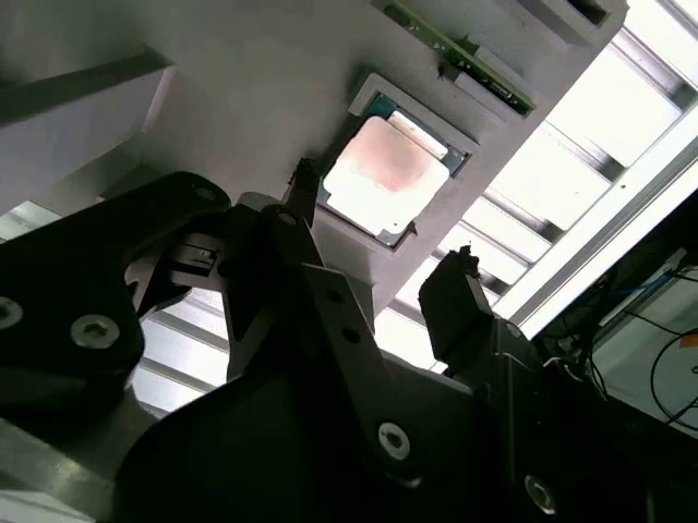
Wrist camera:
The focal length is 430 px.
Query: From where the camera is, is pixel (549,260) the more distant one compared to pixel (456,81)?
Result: yes
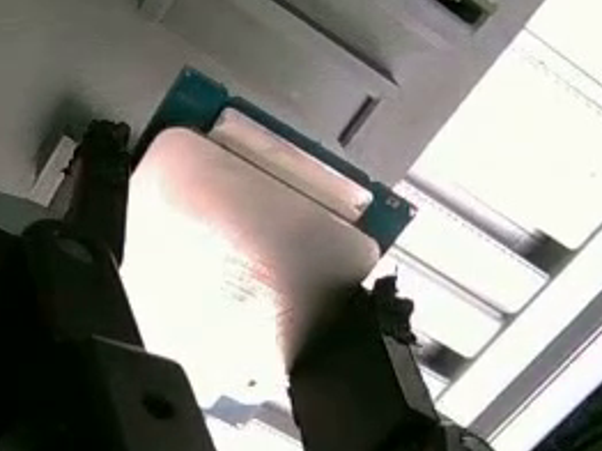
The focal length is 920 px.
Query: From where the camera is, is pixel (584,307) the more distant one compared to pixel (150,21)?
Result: yes
